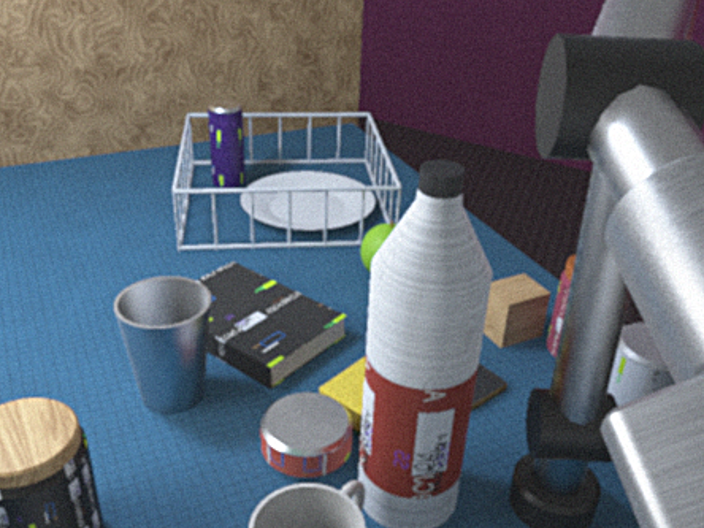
Quick one: the can at column 306, row 435 or the block at column 516, row 309, which is farther out from the camera? Return JSON.
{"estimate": "block"}
Quick one: the point at column 422, row 276 or the point at column 162, row 75, which is farther out from the camera? Return JSON.
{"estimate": "point at column 162, row 75"}
Quick one: the point at column 587, row 317 or the cup at column 170, row 348, which is farther out from the camera? Return JSON.
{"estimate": "cup at column 170, row 348"}
Quick one: the point at column 172, row 394 or the point at column 184, row 273, which is farther out from the camera? Return JSON.
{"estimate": "point at column 184, row 273"}
Quick one: the point at column 329, row 249 or the point at column 348, row 126, which is farther out from the camera? Return JSON.
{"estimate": "point at column 348, row 126"}
Could you tell me how far apart the block at column 516, row 309 and the cup at column 170, row 348 really are (centimeters)? Return JSON.
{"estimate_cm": 38.2}
